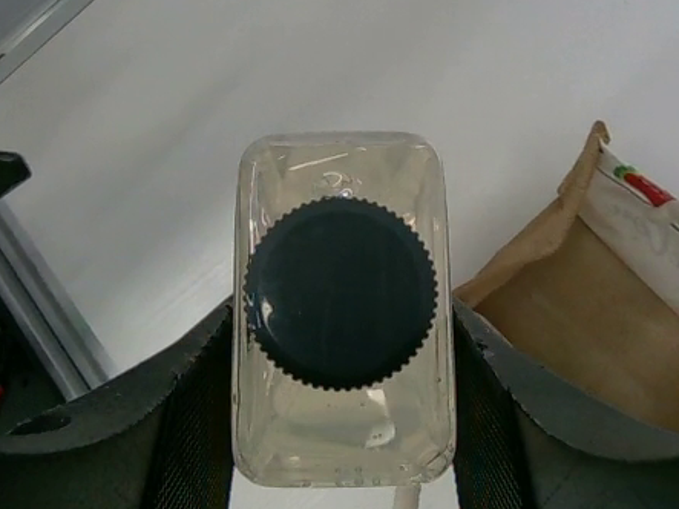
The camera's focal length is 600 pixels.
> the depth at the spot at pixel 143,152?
Maybe 20.7 inches.
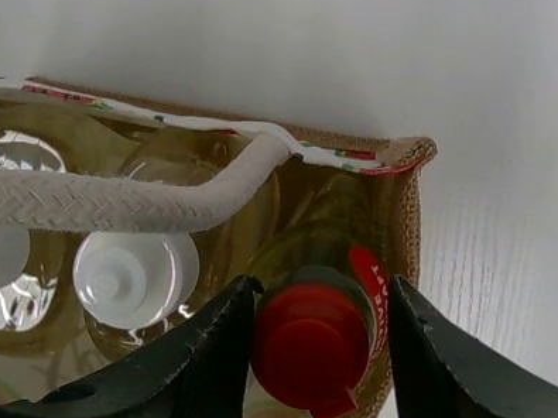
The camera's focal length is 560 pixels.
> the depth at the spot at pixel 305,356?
Maybe 4.9 inches.
